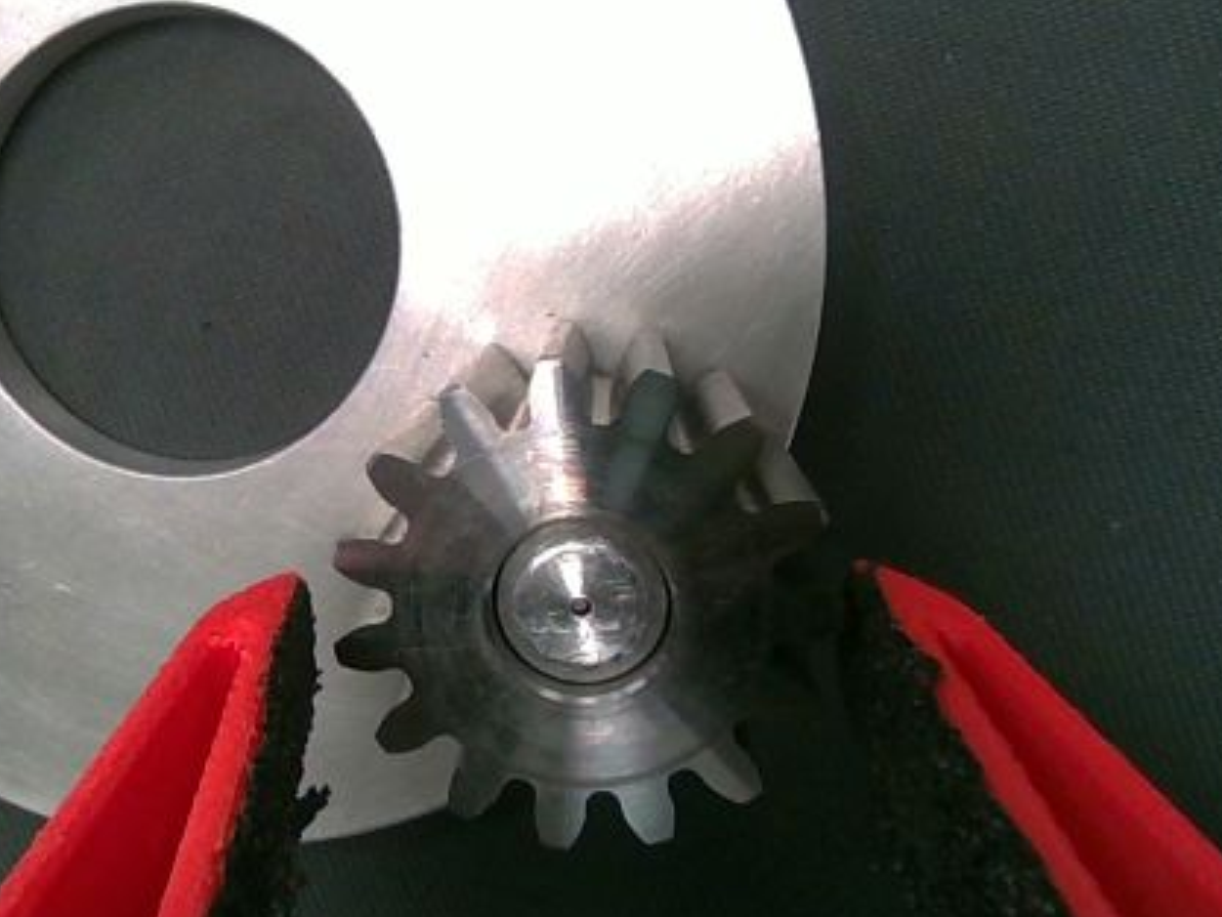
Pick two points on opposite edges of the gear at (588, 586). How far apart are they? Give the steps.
Real size ~ 3.2 cm
Endpoints: (386, 538), (770, 631)
Size in the image = sqrt((770 - 386)**2 + (631 - 538)**2) = 395 px
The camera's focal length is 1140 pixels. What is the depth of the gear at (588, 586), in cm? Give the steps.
Distance from the camera = focal length * real size / size in the image = 1140 * 3.2 / 395 = 9.2 cm
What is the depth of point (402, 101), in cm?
11.4
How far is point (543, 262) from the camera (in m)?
0.11
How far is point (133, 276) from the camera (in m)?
0.13
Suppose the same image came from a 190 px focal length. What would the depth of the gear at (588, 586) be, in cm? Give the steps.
Distance from the camera = focal length * real size / size in the image = 190 * 3.2 / 395 = 1.5 cm
